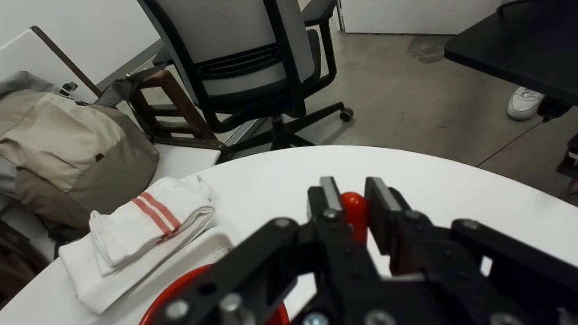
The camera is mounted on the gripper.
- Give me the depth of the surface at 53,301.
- 0.46m
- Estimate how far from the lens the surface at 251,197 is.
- 0.51m
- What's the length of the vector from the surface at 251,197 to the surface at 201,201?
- 0.08m
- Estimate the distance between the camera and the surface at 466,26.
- 1.94m
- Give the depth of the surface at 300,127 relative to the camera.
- 1.59m
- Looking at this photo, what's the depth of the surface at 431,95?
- 1.70m
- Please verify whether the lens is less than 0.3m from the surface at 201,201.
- no
